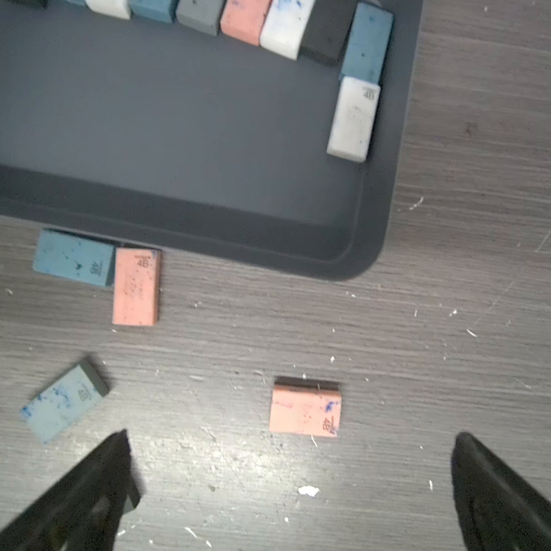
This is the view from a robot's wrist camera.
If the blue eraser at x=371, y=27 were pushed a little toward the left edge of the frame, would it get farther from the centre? No
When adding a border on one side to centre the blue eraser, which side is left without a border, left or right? Left
